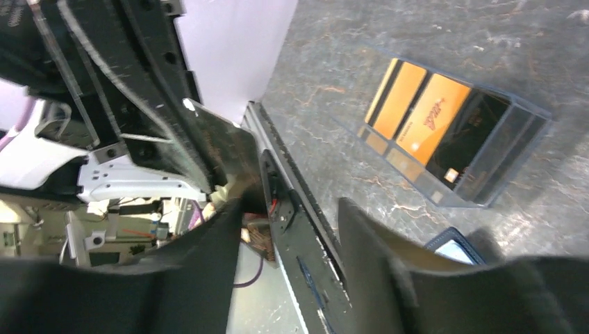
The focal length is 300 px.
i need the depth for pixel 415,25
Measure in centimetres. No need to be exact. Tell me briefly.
Pixel 415,25 appears at a camera distance of 35 cm.
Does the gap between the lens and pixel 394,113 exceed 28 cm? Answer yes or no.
yes
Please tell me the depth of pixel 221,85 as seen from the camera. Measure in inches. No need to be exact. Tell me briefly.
The range from the camera to pixel 221,85 is 30 in.
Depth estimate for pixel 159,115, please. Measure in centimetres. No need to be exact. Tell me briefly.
Pixel 159,115 is at a depth of 16 cm.
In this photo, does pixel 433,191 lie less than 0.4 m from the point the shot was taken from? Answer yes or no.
yes
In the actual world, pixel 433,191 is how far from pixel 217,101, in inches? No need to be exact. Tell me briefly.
The straight-line distance between pixel 433,191 and pixel 217,101 is 24 in.
